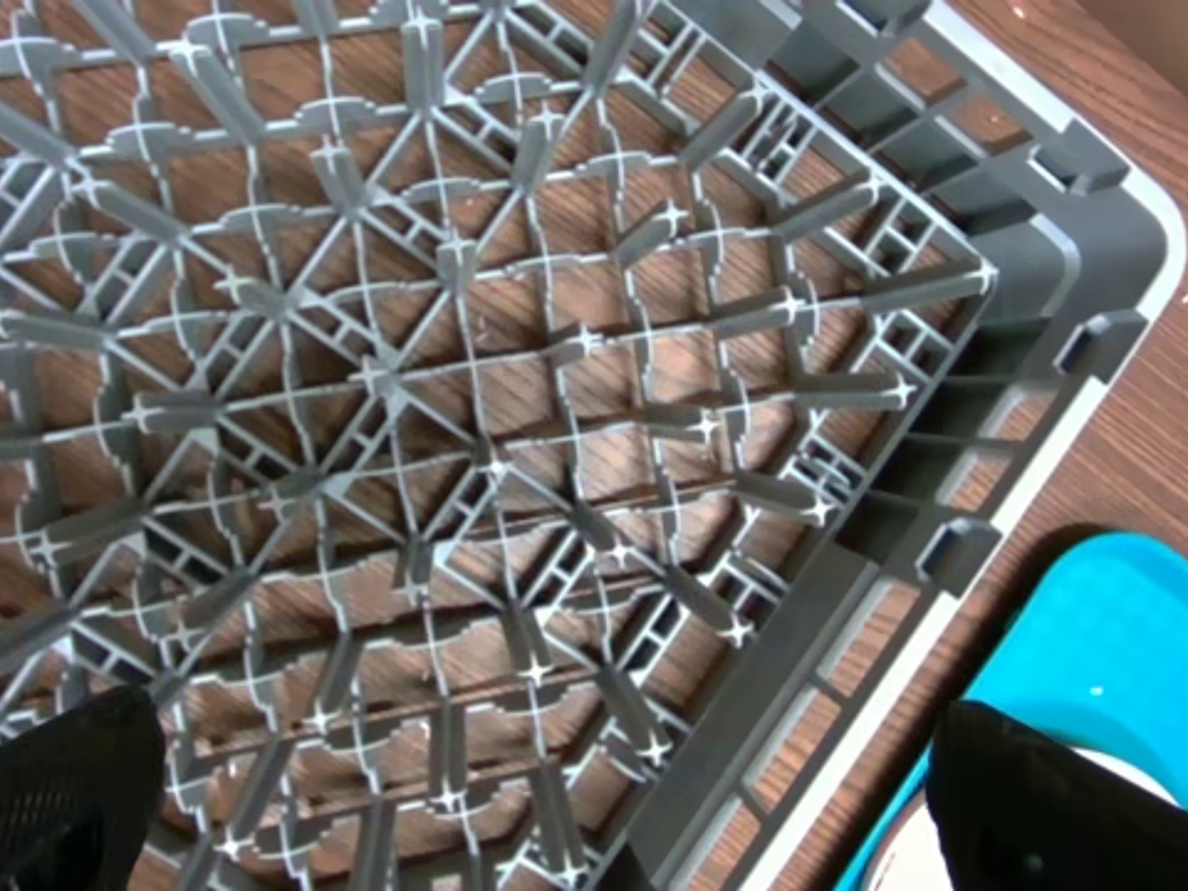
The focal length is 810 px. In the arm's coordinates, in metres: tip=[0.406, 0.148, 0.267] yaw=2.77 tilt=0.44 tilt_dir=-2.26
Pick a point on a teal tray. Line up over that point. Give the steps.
Teal tray: pixel (1142, 647)
Spot straight below the gripper: (461, 502)
Gap right in the image ≈ 0.351 m
Gap up in the image ≈ -0.079 m
Image right, in the arm's axes = (cos(yaw), sin(yaw)) = (cos(2.77), sin(2.77)) = (-0.932, 0.363)
Image up, in the arm's axes = (-sin(yaw), cos(yaw)) = (-0.363, -0.932)
Move = gap right × image right + gap up × image up = 0.351 × (-0.932, 0.363) + (-0.079) × (-0.363, -0.932) = (-0.298, 0.201) m
Target = tip + move = (0.406, 0.148) + (-0.298, 0.201) = (0.108, 0.349) m
Length of the move = √((-0.298)² + 0.201²) = 0.359 m
Lined up before moving (within 0.02 m)? 0.359 ≥ 0.02, so no
